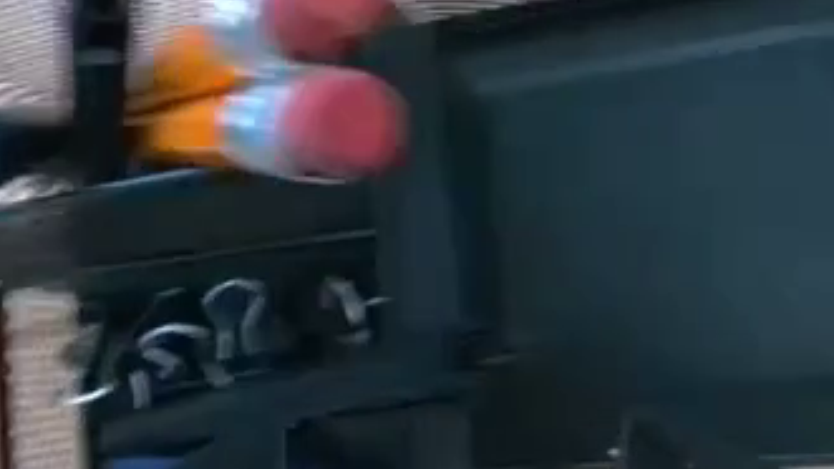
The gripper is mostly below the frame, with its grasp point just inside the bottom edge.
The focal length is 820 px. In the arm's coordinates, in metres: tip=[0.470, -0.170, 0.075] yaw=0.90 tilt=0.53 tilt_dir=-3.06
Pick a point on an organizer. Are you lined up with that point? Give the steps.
Organizer: at (724, 218)
Going straight down, the gripper lands at: (571, 404)
Error right in the image ≈ 0.032 m
Error up in the image ≈ 0.039 m
Image right, in the arm's axes = (cos(yaw), sin(yaw)) = (cos(0.90), sin(0.90)) = (0.622, 0.783)
Image up, in the arm's axes = (-sin(yaw), cos(yaw)) = (-0.783, 0.622)
Move = error right * image right + error up * image up = 0.032 * (0.622, 0.783) + 0.039 * (-0.783, 0.622) = (-0.011, 0.049) m
New position = tip + move = (0.470, -0.170) + (-0.011, 0.049) = (0.459, -0.121) m
Distance to move = sqrt((-0.011)^2 + 0.049^2) = 0.050 m
Lined up (within 0.02 m)? 0.050 >= 0.02, so no
